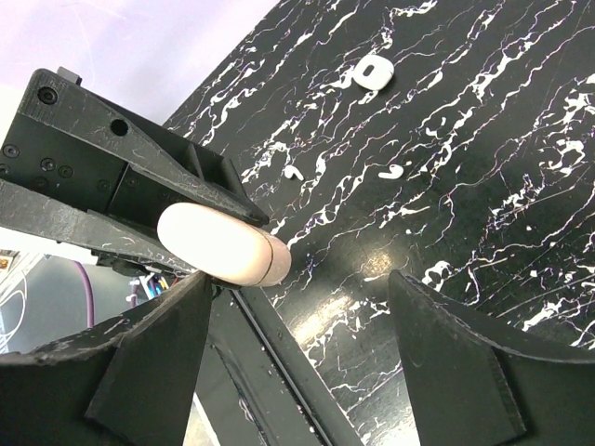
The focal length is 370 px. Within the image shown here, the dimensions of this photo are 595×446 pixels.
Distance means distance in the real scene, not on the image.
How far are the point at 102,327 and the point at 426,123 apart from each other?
0.463m

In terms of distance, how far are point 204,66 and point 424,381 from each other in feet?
2.322

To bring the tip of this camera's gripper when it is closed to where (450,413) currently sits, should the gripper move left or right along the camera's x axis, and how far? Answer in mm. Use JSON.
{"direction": "right", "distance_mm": 37}

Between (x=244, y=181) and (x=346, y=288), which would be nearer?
(x=346, y=288)

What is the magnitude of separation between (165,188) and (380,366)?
12.62 inches

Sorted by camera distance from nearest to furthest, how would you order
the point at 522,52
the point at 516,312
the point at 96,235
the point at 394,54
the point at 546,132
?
the point at 96,235, the point at 516,312, the point at 546,132, the point at 522,52, the point at 394,54

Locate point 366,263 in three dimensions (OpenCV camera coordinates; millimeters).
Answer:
(81, 45, 452)

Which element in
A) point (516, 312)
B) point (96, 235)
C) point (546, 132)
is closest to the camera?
point (96, 235)

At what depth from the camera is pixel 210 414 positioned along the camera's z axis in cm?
48.0

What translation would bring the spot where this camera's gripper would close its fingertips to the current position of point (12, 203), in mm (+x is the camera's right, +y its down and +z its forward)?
(-128, -30, 12)

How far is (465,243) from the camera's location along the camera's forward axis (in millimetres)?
410

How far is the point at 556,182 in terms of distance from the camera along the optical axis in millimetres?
387

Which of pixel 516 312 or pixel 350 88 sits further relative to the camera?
pixel 350 88

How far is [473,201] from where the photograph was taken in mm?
418

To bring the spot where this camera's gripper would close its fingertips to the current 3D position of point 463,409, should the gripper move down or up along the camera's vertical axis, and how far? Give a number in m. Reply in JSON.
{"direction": "down", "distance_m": 0.021}

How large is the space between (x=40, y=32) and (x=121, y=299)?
0.424 metres

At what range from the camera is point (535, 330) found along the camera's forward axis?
359 mm

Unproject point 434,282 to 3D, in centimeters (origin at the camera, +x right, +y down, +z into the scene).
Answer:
(15.1, 6.4, 41.2)

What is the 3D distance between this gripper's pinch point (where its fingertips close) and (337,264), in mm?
324

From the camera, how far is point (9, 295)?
73.5 cm

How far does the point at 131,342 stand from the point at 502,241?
40.6 centimetres

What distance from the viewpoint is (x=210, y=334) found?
51.5 cm

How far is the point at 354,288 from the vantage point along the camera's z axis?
1.475 feet

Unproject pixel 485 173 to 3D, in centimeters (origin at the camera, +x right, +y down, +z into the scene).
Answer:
(21.5, -6.2, 42.1)

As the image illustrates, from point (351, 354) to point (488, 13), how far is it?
1.549 feet

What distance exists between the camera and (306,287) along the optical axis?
47.7cm

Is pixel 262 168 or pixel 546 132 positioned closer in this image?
pixel 546 132
